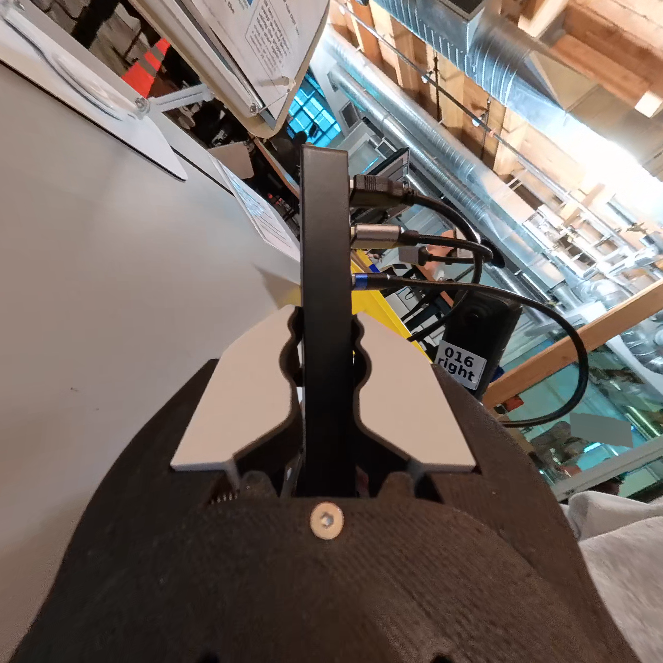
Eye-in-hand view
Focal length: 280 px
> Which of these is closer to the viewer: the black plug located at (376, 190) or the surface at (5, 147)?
The black plug located at (376, 190)
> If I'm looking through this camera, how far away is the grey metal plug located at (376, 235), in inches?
5.1 in
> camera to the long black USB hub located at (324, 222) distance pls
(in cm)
12.0 cm
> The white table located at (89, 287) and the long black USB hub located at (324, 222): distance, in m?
0.154 m
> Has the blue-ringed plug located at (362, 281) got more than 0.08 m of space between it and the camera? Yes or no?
Yes
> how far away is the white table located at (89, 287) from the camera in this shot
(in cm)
16.9 cm
